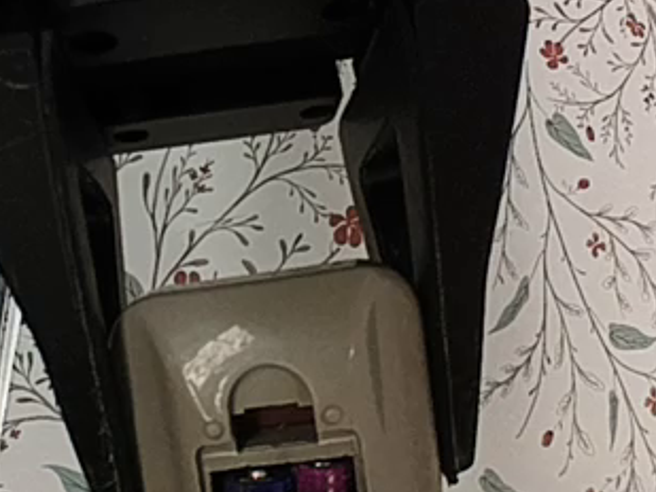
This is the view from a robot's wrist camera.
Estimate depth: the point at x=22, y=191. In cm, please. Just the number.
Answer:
9.3
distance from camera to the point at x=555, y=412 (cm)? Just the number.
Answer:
32.6
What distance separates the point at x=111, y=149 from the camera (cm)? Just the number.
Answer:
14.7
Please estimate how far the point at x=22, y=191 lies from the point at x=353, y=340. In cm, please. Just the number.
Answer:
5.1
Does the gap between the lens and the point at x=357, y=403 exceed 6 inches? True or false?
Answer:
False
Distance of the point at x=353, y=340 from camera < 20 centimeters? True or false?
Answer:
True
